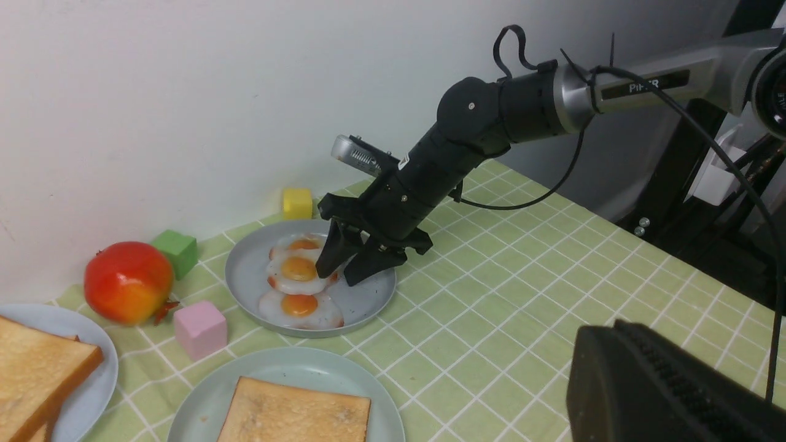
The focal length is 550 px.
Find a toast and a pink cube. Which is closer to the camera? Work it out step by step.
Toast: at (279, 413), depth ≈ 45.6 cm
Pink cube: at (200, 321), depth ≈ 50.4 cm
Compare the depths: 45.6 < 50.4
Closer to the camera: toast
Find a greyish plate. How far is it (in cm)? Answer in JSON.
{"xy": [361, 299], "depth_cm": 61.0}
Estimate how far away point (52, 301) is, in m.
0.54
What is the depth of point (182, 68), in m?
0.53
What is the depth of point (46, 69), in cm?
44.4
